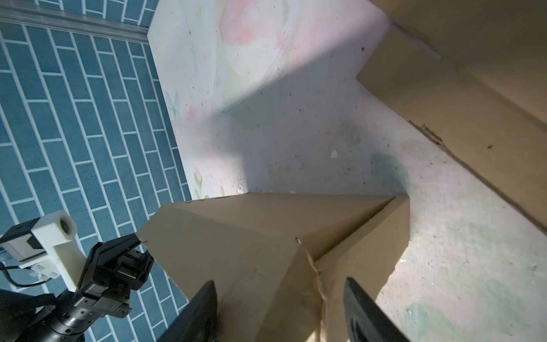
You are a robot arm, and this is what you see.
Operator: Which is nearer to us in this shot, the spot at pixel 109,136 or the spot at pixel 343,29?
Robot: the spot at pixel 343,29
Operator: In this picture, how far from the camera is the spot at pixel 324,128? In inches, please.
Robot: ~9.7 inches
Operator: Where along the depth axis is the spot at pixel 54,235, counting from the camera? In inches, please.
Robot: ~8.5 inches
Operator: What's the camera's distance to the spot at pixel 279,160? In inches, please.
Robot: ~12.6 inches
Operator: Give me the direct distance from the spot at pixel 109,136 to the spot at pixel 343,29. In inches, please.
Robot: ~26.8 inches
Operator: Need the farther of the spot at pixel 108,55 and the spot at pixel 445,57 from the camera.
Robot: the spot at pixel 108,55
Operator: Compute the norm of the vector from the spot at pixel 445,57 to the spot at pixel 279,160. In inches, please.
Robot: ~8.7 inches
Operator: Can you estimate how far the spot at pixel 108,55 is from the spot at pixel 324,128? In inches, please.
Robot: ~28.2 inches
